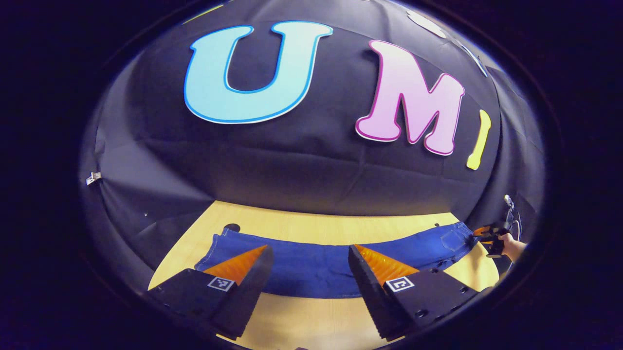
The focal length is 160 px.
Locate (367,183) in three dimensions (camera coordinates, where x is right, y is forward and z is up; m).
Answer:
(0.160, 0.419, -0.018)

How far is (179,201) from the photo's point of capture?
41.0 centimetres

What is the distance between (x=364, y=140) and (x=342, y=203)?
0.238 meters

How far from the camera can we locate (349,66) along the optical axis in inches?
8.93

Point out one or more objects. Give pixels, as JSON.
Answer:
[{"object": "wooden table", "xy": [312, 316]}]

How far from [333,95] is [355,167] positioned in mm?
207

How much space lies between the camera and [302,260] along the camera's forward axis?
0.339 m

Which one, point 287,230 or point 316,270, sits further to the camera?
point 287,230

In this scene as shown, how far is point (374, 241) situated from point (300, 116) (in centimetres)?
45.0

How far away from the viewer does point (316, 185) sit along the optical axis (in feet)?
1.376

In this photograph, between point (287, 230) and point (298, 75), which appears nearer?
point (298, 75)

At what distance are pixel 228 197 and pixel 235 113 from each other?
0.320 metres

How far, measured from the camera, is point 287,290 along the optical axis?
249mm

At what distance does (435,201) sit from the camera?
1.590ft

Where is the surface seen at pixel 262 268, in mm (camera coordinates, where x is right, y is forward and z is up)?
(-42, 110, -89)

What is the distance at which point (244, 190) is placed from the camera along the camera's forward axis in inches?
17.16

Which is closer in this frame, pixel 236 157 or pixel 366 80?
pixel 366 80

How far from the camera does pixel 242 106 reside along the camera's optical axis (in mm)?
258
